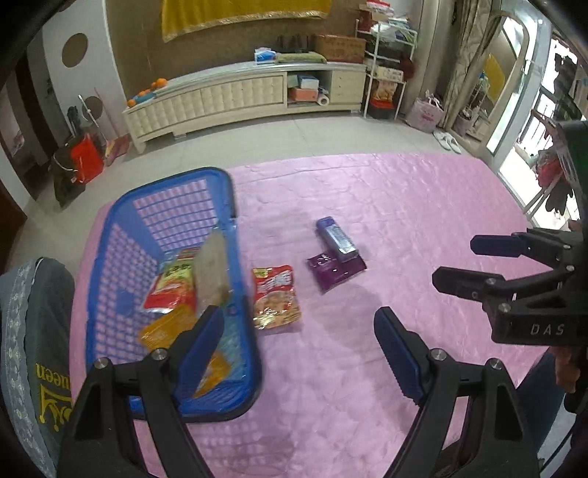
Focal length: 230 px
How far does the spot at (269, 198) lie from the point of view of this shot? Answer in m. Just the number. 0.394
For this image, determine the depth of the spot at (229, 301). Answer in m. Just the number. 0.199
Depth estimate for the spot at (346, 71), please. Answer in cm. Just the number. 117.5
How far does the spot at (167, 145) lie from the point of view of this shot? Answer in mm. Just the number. 1275
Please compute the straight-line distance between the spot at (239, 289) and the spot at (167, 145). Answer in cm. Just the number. 159.6
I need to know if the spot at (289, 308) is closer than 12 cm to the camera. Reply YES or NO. NO
